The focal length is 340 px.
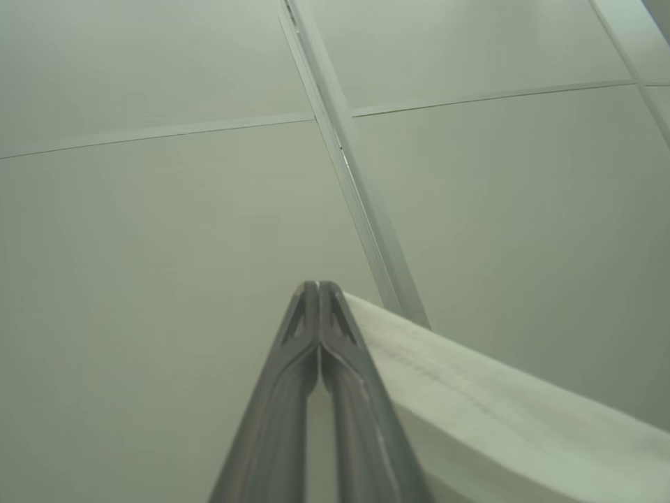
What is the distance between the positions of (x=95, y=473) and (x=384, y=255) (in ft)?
1.136

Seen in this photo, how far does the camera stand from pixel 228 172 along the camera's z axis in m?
0.360

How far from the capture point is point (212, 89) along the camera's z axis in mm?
381

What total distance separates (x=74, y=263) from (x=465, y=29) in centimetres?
59.6

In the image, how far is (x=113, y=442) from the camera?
0.273m

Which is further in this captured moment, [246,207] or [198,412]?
[246,207]

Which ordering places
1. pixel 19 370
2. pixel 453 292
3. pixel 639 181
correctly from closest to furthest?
pixel 19 370 < pixel 453 292 < pixel 639 181

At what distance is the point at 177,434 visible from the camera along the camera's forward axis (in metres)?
0.283

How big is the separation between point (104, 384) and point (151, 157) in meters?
0.220

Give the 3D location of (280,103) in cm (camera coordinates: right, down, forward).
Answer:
(-6.4, -17.1, 39.9)

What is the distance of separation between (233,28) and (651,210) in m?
0.729

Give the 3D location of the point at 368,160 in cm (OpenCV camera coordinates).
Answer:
(4.0, -11.1, 42.6)

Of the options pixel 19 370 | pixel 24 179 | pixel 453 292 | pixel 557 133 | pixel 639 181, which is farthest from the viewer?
pixel 639 181

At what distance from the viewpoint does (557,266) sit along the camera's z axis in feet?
1.640

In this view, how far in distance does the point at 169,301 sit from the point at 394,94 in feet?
1.203

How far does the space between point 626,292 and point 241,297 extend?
0.583 meters

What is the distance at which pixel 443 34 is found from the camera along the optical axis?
0.504 m

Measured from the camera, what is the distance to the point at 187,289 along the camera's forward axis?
31.7 cm

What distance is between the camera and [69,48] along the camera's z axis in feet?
1.152

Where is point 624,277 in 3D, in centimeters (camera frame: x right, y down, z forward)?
(45.7, 4.1, 53.9)

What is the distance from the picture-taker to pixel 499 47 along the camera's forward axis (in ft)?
1.765

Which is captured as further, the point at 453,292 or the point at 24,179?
the point at 453,292
